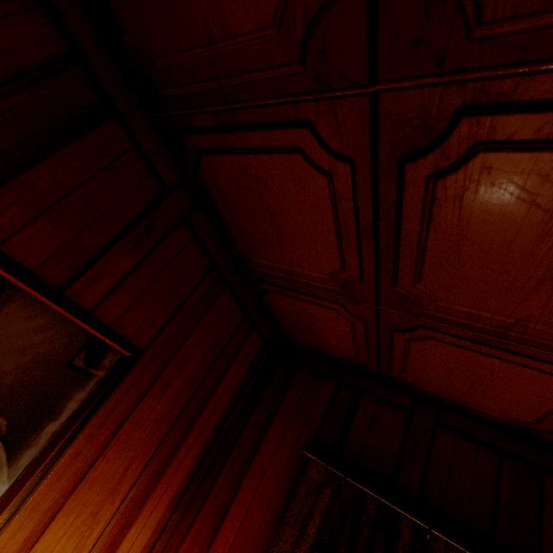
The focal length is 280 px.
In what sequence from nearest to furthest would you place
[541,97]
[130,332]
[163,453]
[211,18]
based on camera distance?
[541,97] < [211,18] < [130,332] < [163,453]

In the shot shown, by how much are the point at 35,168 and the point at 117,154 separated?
23cm

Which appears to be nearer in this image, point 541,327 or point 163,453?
point 541,327

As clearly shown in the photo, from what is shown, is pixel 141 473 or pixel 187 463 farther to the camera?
pixel 187 463

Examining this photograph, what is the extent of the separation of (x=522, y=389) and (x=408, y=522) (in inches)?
31.3

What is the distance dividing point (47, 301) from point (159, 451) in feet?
3.17

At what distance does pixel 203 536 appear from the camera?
1.53 m

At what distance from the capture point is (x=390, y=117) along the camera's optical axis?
61cm

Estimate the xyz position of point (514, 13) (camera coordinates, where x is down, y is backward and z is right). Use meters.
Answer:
(-0.40, -0.42, 0.36)

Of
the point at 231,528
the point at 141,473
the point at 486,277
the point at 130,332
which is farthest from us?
the point at 231,528

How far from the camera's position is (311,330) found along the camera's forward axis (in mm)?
1744

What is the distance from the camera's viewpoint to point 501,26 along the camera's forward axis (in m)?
0.44

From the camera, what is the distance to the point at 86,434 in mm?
1027

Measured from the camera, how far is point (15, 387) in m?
0.80

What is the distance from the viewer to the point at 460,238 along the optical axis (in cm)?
75

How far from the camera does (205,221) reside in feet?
4.20

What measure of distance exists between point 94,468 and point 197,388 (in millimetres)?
520

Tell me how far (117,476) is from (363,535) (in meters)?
1.13

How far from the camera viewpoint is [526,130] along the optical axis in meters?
0.52

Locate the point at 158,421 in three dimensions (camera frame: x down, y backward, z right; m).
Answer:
(0.69, -1.31, -0.56)

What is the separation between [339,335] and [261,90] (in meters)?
1.28

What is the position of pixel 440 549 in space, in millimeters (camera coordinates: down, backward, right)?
(1202, -1215, 719)
